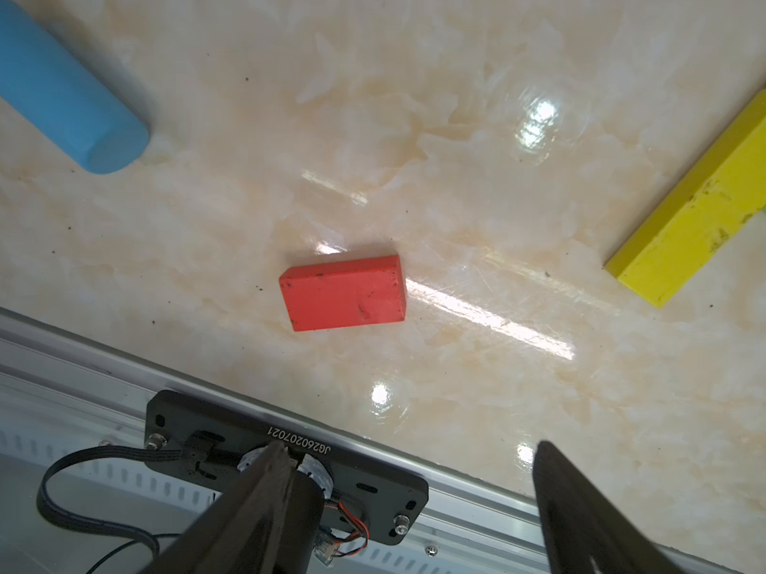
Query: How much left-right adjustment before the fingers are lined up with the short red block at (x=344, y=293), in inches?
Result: For the short red block at (x=344, y=293): 1.3 in left.
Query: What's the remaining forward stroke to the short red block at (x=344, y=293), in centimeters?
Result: It's 8.0 cm.
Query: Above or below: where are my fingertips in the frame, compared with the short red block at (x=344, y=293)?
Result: In the frame, the fingertips are below the short red block at (x=344, y=293).
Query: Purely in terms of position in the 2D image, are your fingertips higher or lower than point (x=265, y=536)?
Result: The fingertips are higher in the 2D image.
